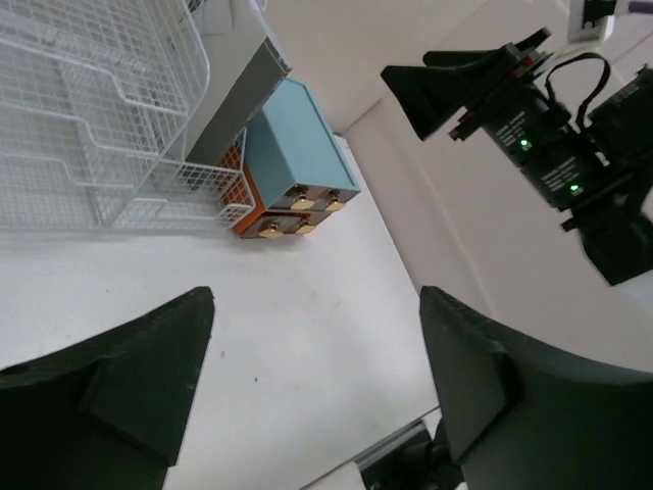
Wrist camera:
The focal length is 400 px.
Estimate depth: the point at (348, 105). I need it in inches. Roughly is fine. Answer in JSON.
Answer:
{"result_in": 40}
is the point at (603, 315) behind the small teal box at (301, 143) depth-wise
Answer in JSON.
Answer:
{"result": true}
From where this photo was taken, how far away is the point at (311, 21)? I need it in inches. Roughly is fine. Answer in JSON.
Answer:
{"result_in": 29}
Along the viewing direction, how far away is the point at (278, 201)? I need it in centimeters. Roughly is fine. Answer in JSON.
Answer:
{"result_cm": 57}
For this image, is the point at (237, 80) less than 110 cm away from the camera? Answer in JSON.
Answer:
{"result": true}
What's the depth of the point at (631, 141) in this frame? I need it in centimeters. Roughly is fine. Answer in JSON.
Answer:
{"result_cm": 31}
